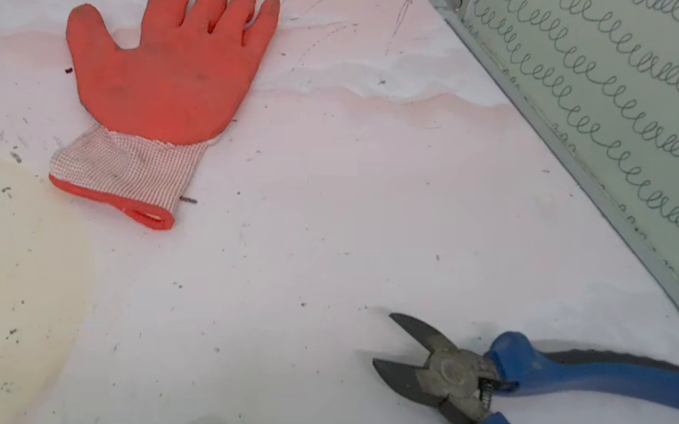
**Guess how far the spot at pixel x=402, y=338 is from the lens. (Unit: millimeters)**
239 millimeters

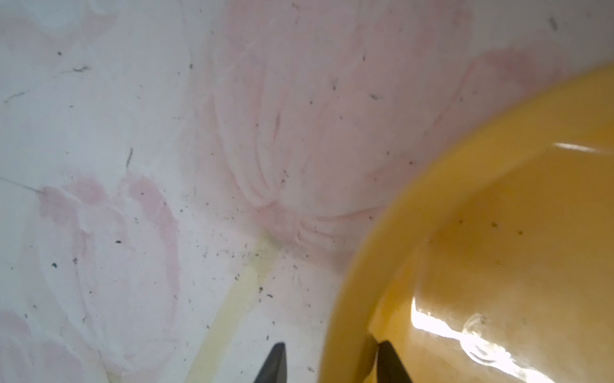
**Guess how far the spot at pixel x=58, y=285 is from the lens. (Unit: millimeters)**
174 millimeters

